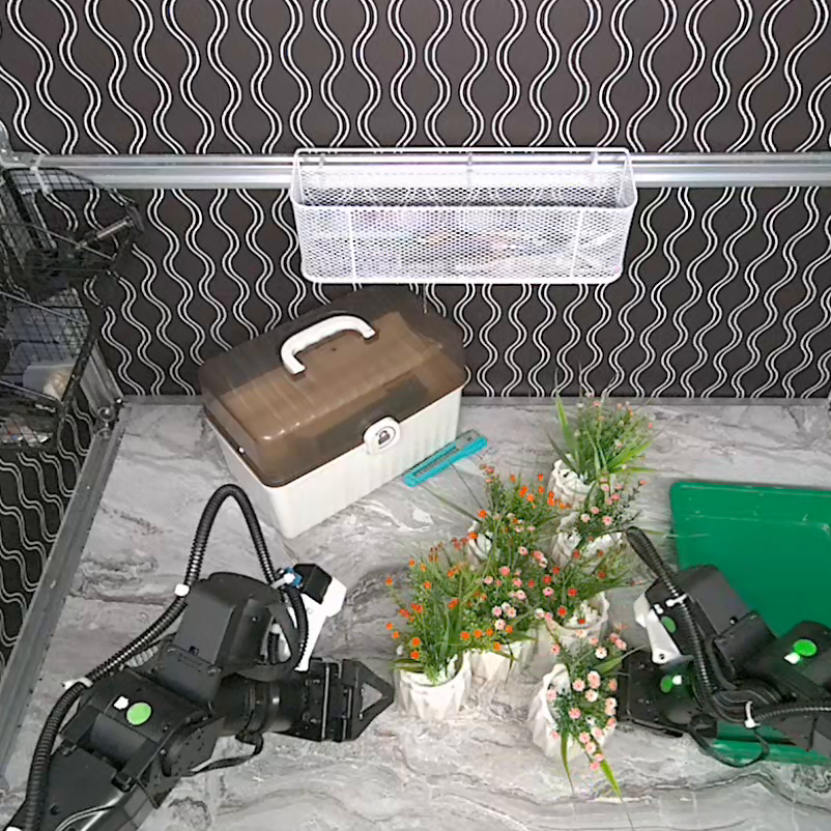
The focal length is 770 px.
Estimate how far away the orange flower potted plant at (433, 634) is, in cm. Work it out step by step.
Edge pixels: (433, 549), (433, 719)
True size ≈ 19.1 cm
Size in the image = 719 - 549 = 170 px
Distance = focal length × true size / size in the image = 770 × 19.1 / 170 = 86.5 cm
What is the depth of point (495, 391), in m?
1.260
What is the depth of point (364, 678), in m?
0.667
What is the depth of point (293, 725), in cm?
64.9
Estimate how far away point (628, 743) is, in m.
0.891
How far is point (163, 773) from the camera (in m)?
0.514
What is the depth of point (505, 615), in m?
0.823
